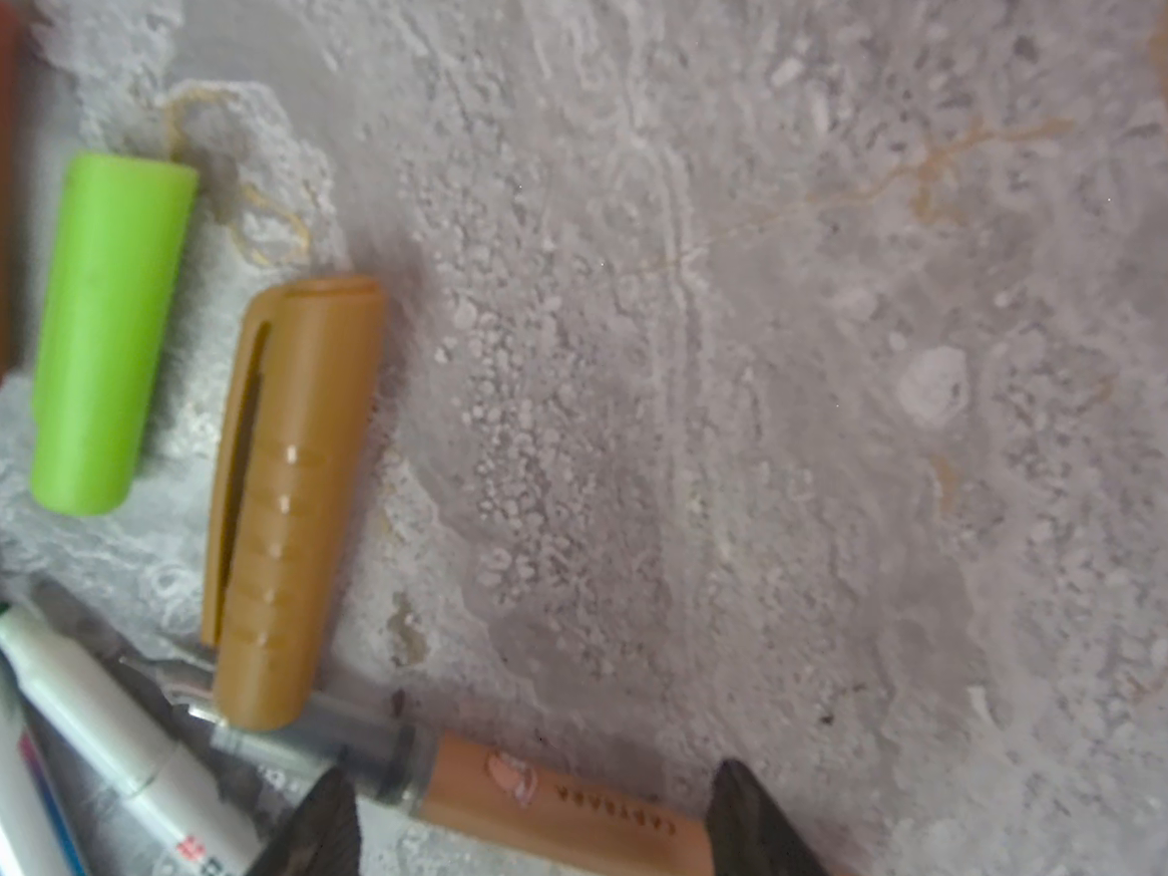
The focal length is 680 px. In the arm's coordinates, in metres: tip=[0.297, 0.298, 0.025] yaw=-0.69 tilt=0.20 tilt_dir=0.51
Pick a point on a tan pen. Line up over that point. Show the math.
Tan pen: pixel (461, 785)
Spot straight below the gripper: (523, 736)
Error right in the image ≈ -0.010 m
Error up in the image ≈ -0.002 m
Image right, in the arm's axes = (cos(yaw), sin(yaw)) = (cos(-0.69), sin(-0.69)) = (0.771, -0.637)
Image up, in the arm's axes = (-sin(yaw), cos(yaw)) = (0.637, 0.771)
Move = error right × image right + error up × image up = -0.010 × (0.771, -0.637) + (-0.002) × (0.637, 0.771) = (-0.009, 0.005) m
Target = tip + move = (0.297, 0.298) + (-0.009, 0.005) = (0.288, 0.303) m
Distance to move = √((-0.009)² + 0.005²) = 0.010 m
Already lined up (within 0.02 m)? 0.010 < 0.02, so yes
